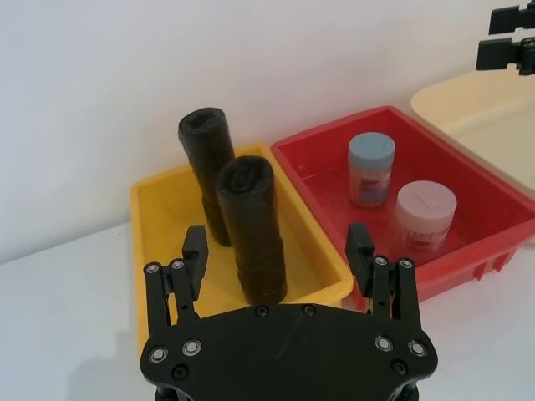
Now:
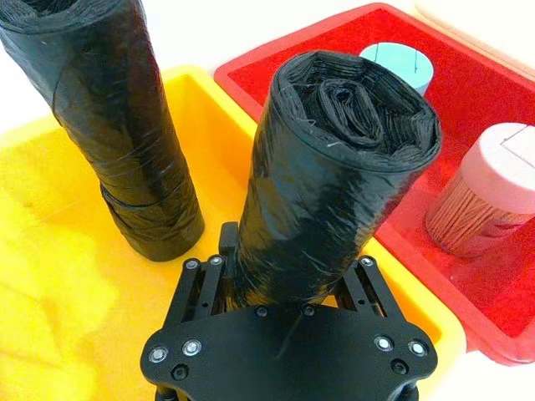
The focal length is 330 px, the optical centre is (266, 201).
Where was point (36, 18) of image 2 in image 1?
[190, 129]
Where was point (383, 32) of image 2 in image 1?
[388, 123]
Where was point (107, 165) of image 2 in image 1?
[205, 185]
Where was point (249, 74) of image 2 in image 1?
[291, 148]
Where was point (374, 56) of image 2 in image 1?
[360, 140]
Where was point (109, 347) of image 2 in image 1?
hidden
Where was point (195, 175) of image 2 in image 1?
hidden
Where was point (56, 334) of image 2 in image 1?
hidden
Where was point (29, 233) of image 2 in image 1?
[166, 223]
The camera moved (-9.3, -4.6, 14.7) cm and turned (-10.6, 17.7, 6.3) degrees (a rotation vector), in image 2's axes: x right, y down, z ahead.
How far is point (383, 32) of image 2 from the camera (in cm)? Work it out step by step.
Match in image 1: (388, 123)
Lens distortion: small
Corrected for the turn = (388, 123) rotated by (10.6, -17.7, -6.3) degrees = (272, 54)
Parallax in x = 272 - 383 = -111 px
Pixels from centre = 272 - 266 = 6 px
Depth = (focal length * move right - pixels from centre * move ahead) / parallax = (330 * (-9.3) - 6 * 14.7) / (-111) = (-3069 - 88.2) / (-111) = -3157.2 / (-111) = 28.4 cm
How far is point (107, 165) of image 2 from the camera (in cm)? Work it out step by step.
Match in image 1: (205, 185)
Lens distortion: small
Corrected for the turn = (205, 185) rotated by (10.6, -17.7, -6.3) degrees = (80, 131)
Parallax in y = 131 - 165 = -34 px
Pixels from centre = 131 - 201 = -70 px
Depth = (focal length * move down - pixels from centre * move ahead) / parallax = (330 * (-4.6) - (-70) * 14.7) / (-34) = (-1518 - (-1029)) / (-34) = -489 / (-34) = 14.4 cm
